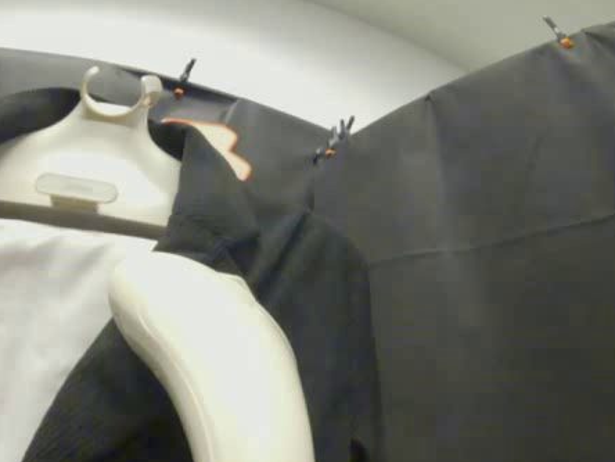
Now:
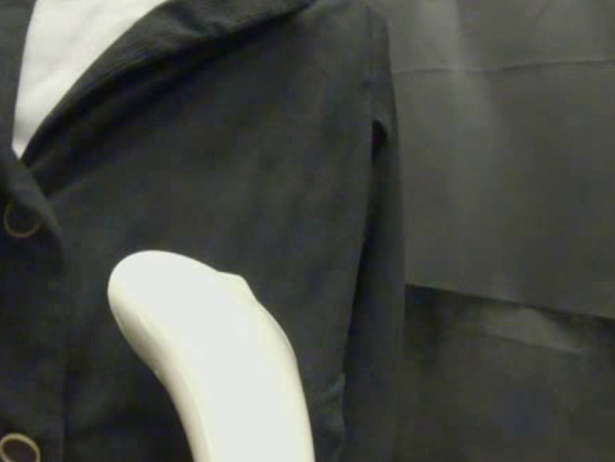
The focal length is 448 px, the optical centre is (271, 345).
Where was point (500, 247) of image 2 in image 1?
out of view
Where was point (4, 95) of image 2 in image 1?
out of view
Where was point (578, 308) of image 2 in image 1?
out of view
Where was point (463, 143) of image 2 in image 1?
[454, 342]
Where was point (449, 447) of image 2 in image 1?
out of view
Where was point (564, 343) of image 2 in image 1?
out of view
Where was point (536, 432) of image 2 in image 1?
out of view
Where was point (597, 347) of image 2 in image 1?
out of view
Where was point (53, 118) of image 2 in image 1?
out of view
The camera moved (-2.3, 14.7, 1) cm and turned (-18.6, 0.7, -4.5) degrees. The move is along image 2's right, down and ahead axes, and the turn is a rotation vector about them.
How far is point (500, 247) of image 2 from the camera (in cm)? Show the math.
Same point in image 1: out of view, so can't triangulate
Depth by eye ≈ 44.2 cm
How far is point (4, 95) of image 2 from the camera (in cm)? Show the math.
Same point in image 1: out of view, so can't triangulate
Depth by eye ≈ 14.9 cm
